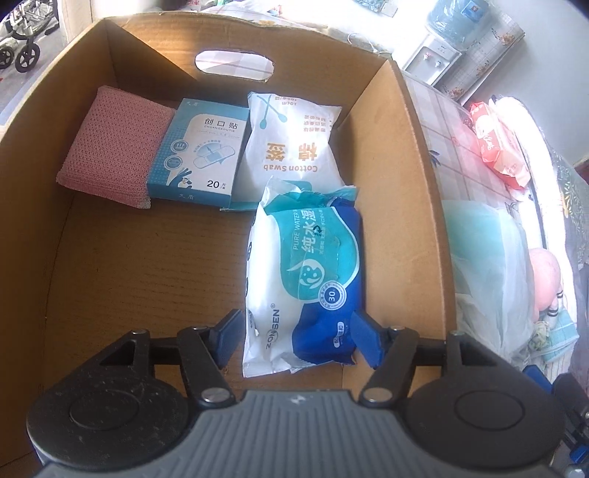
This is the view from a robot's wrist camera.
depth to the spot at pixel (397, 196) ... 7 inches
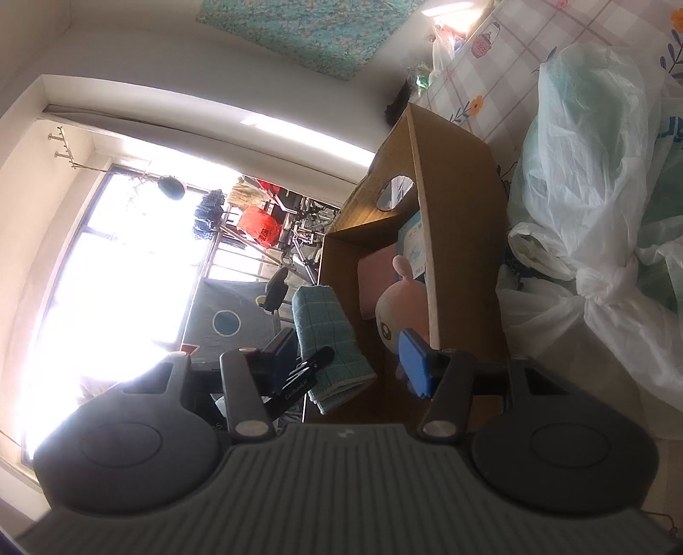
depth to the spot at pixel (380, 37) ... 63 inches
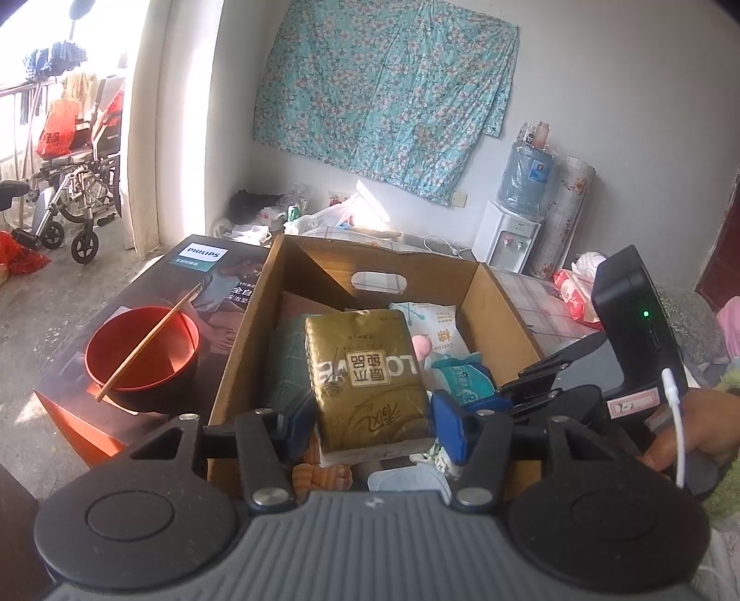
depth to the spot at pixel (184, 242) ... 28 inches
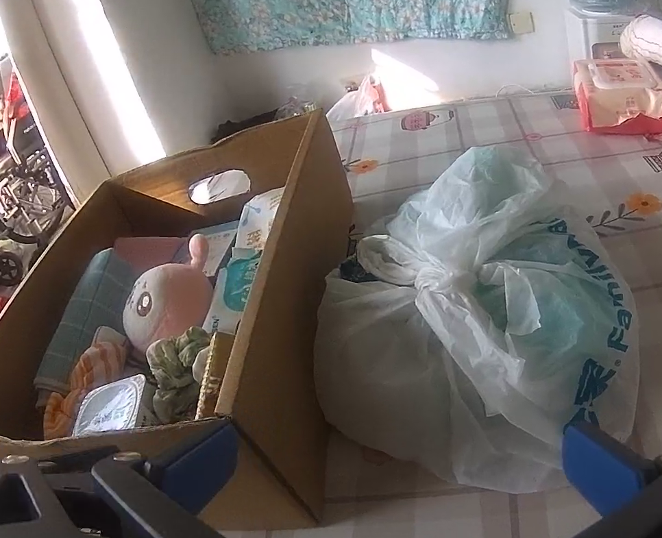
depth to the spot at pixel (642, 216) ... 17 inches
